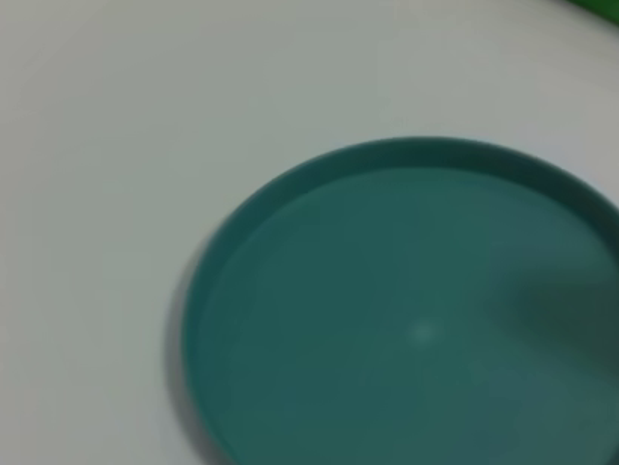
Is point 615,44 further away from the camera than point 27,393? Yes or no?

yes

For this image, is point 172,5 less than 40 cm away from the camera? Yes or no?

no

How much further from the lens than point 287,201 is point 222,11?

13.5 cm

Is point 139,160 or is point 551,434 the farther one from the camera?

point 139,160

Give me the direct distance from point 27,393 to point 551,434.

23.5 cm

So how far is point 139,160 from point 222,11?

14.9 cm

how far apart point 172,5 and point 287,201

21.4 cm

